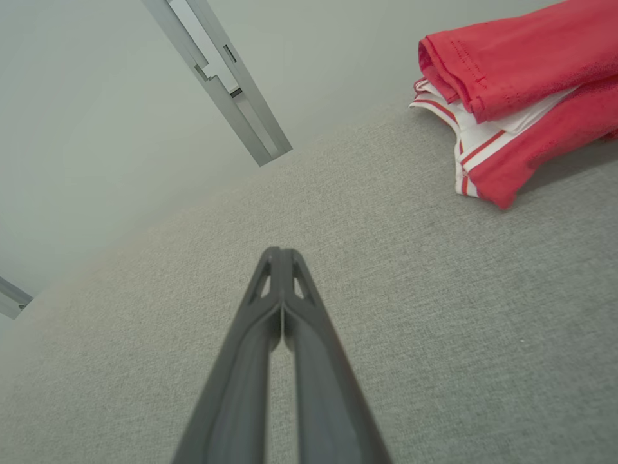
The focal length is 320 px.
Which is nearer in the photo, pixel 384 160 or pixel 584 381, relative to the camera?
pixel 584 381

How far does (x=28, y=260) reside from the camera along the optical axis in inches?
35.78

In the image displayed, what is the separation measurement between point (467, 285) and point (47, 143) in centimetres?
91.2

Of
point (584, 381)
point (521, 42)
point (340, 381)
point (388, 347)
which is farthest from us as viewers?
point (521, 42)

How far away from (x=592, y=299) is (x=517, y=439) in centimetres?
7.4

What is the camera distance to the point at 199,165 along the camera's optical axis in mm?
762

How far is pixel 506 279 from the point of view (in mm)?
184

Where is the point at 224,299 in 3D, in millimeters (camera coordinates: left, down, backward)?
(74, 59, -272)

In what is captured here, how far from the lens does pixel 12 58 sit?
575mm

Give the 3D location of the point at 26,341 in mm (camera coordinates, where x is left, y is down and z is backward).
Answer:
(428, 167, -427)

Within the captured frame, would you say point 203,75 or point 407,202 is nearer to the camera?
point 407,202

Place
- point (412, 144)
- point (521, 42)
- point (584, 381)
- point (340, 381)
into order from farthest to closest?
point (412, 144) > point (521, 42) > point (584, 381) > point (340, 381)

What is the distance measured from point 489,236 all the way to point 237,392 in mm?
192

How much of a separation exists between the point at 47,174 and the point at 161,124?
35.4cm

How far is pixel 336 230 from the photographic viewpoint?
0.876 ft

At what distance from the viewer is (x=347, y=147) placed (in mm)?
360

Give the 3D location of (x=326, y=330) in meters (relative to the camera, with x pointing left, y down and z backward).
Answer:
(-0.004, 0.022, -0.073)

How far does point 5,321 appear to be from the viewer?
88.0 centimetres

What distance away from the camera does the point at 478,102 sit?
205 mm

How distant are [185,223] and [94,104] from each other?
18.24 inches

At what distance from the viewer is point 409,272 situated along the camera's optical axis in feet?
0.69

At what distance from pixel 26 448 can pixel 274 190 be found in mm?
361

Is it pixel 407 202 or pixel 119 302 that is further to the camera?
pixel 119 302
